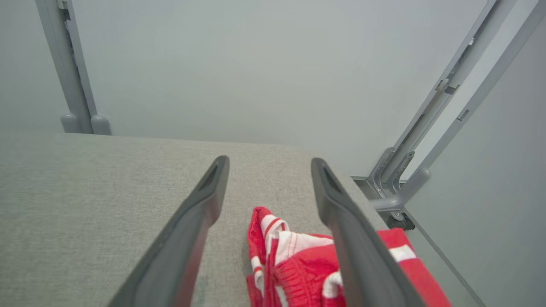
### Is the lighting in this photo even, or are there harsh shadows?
Soft and fairly even

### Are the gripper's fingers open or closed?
Open

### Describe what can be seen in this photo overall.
Two dark gripper fingers reach in from the bottom of the view, above a crumpled red and white fabric item. The fabric lies on a plain greyish surface. Behind and to the right are pale panels with grey metal frame posts.

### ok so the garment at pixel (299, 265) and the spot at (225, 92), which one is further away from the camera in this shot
the spot at (225, 92)

